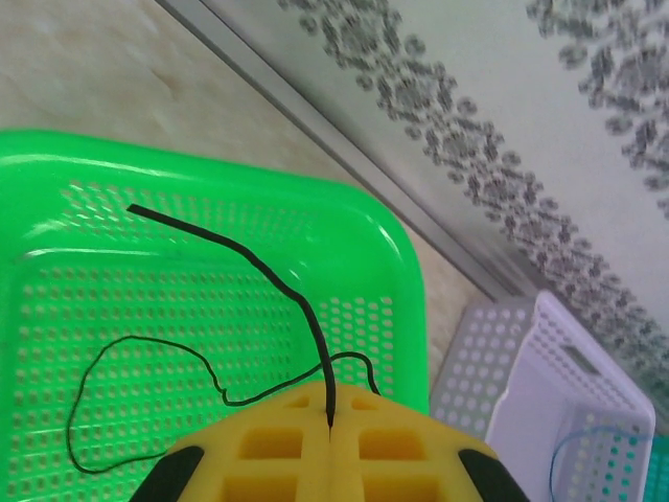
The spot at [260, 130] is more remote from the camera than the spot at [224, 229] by 7 centimetres.
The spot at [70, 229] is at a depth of 23 centimetres.
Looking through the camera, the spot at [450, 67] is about 28 centimetres away.
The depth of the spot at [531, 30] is 24 centimetres.
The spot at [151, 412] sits 26 centimetres from the camera.
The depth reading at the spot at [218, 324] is 29 centimetres.
